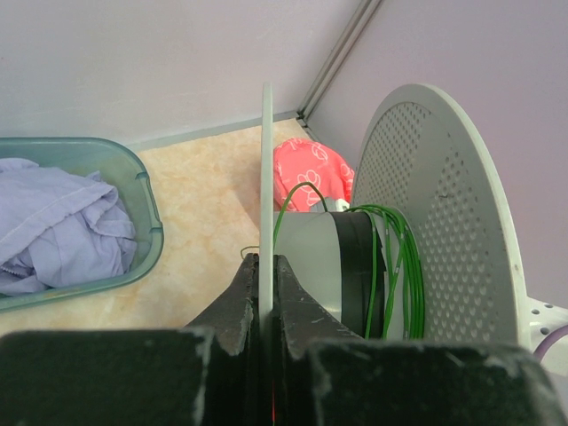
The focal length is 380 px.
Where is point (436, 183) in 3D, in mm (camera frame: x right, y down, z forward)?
(52, -10, 134)

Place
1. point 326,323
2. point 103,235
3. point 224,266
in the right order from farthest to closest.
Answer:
point 224,266
point 103,235
point 326,323

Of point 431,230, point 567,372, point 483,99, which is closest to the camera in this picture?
point 431,230

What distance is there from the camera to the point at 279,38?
0.739 m

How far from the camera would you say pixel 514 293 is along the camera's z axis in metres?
0.096

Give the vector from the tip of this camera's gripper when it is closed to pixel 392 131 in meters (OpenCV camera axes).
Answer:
(0.054, -0.055, 0.020)

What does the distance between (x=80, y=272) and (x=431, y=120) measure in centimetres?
50.7

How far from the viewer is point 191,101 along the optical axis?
0.739m

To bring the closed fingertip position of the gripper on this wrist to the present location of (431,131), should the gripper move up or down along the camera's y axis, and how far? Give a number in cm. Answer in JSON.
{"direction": "up", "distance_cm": 4.8}

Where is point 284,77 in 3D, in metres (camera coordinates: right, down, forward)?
(0.000, -0.302, 0.856)

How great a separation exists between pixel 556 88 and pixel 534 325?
44.3cm

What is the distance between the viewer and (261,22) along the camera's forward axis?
67.6cm

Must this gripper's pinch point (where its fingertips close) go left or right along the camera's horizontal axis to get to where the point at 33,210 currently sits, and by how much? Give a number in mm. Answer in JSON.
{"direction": "left", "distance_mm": 314}

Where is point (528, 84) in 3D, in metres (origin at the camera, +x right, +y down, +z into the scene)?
(0.405, -0.213, 0.649)

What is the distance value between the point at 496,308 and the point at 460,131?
2.10 inches

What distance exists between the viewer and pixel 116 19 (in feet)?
1.671

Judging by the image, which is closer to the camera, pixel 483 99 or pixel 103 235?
pixel 103 235

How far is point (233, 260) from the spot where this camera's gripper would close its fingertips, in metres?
0.525

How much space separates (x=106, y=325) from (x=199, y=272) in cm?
16.2

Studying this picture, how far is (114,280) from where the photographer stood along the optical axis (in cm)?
47.7

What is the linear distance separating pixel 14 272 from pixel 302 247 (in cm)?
47.8

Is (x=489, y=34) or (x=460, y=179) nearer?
(x=460, y=179)

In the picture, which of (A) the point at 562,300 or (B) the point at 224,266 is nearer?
(B) the point at 224,266

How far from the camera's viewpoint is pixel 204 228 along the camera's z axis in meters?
0.675

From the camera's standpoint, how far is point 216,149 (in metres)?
0.790

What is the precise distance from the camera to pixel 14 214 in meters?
0.461

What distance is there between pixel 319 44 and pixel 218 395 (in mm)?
882
